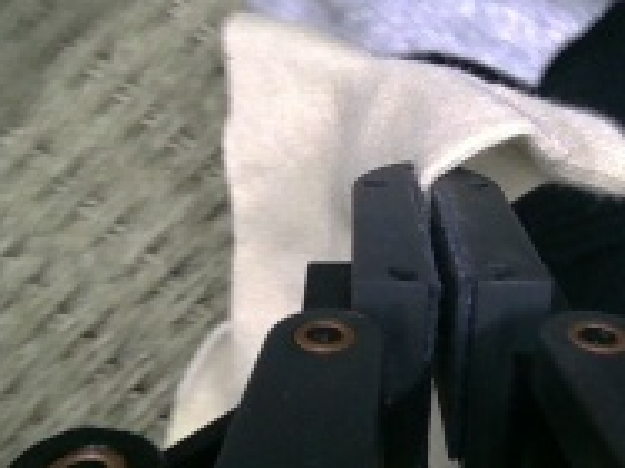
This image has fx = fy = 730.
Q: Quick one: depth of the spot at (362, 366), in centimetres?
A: ~7.2 centimetres.
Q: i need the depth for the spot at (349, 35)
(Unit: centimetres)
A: ~16.5 centimetres.
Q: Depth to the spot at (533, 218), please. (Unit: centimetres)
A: ~16.1 centimetres.
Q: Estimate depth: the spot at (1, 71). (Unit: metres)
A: ~0.198 metres.
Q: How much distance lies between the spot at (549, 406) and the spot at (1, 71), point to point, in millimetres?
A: ~175 millimetres.
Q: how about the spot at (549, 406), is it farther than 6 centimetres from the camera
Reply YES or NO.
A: YES.
